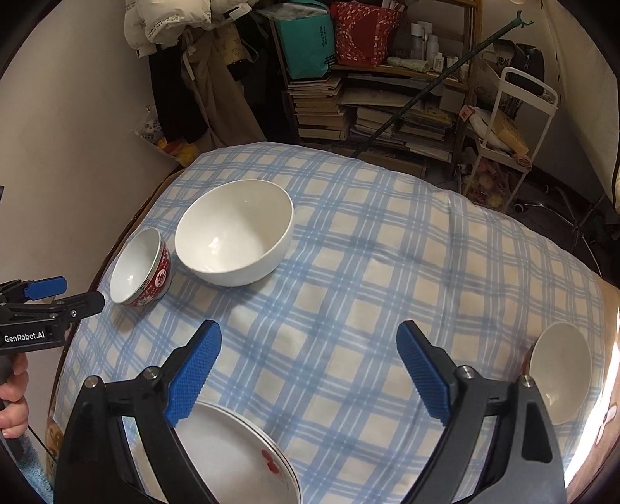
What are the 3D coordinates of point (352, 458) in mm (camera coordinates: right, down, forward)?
(39, 180, 155)

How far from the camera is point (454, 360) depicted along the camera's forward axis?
0.596ft

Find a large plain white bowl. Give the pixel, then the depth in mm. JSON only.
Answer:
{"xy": [233, 237], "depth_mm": 290}

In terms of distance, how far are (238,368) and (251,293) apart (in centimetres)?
8.2

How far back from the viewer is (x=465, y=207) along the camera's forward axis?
27.2 cm

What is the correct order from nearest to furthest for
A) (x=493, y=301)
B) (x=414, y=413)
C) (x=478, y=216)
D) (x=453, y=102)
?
(x=414, y=413), (x=493, y=301), (x=478, y=216), (x=453, y=102)

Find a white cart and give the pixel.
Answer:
(515, 116)

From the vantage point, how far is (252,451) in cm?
16.0

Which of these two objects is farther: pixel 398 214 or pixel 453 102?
pixel 453 102

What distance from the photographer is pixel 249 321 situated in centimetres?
22.8

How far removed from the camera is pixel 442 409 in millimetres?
56

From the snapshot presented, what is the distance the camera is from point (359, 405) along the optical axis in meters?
0.179

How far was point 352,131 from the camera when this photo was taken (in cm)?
84.1

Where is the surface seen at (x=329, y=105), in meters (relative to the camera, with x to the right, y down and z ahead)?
(0.073, -0.556, 0.750)

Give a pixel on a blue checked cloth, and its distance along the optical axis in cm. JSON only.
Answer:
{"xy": [387, 247], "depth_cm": 25.2}

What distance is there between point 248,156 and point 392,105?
60.1 centimetres

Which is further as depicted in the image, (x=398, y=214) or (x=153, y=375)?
(x=398, y=214)

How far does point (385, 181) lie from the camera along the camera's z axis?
12.17 inches

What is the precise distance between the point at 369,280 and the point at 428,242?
87mm

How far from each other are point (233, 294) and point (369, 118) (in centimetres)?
81.0
